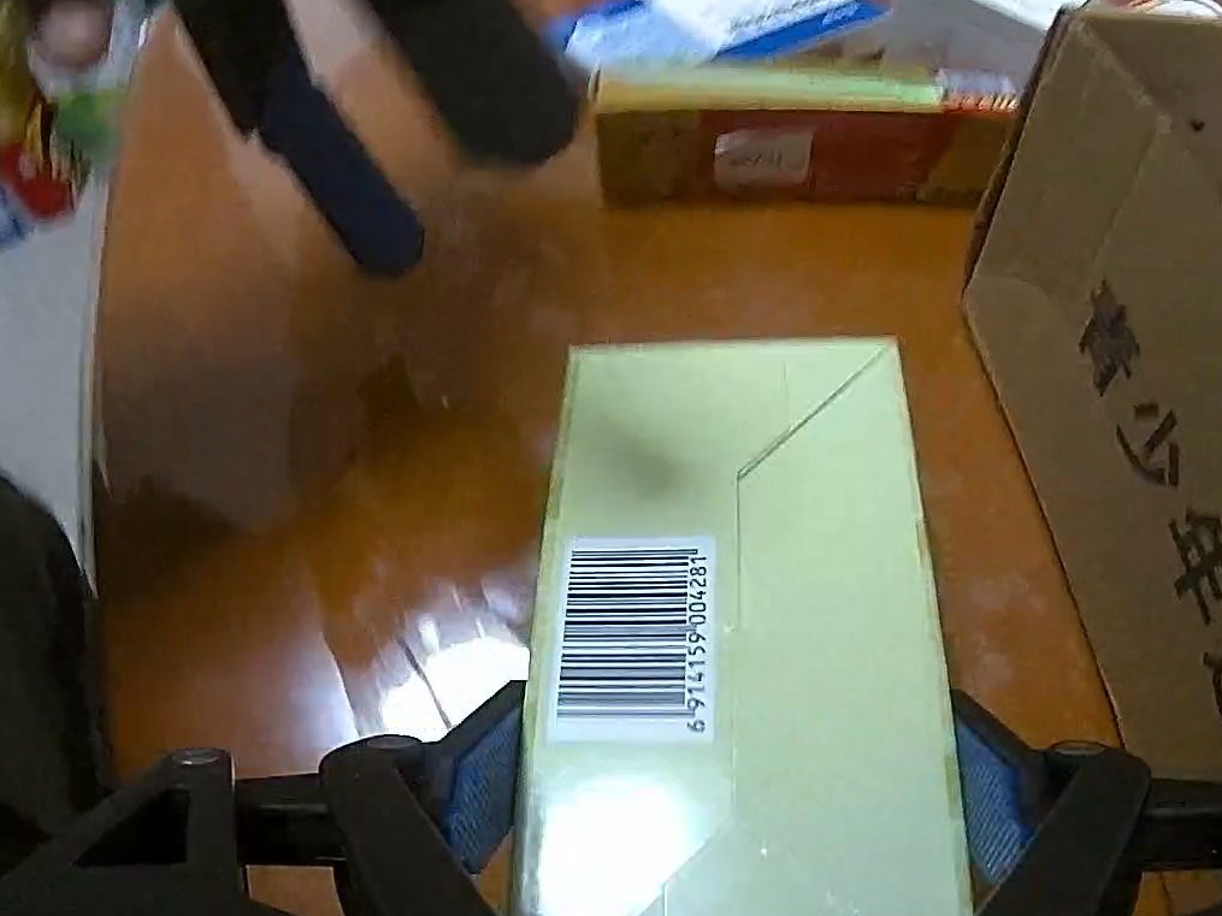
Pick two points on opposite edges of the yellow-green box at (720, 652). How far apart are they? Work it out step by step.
Physical size: about 5.7 cm
Edge pixels: (529, 654), (944, 651)
Size in the image = sqrt((944 - 529)^2 + (654 - 651)^2) = 415 px
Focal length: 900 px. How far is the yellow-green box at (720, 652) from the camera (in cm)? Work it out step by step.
Depth = focal length * physical size / size in the image = 900 * 5.7 / 415 = 12.4 cm
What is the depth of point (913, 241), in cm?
27.1
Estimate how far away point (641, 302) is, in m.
0.253
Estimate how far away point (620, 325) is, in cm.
24.9
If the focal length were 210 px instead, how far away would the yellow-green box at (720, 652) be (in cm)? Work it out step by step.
Depth = focal length * physical size / size in the image = 210 * 5.7 / 415 = 2.9 cm
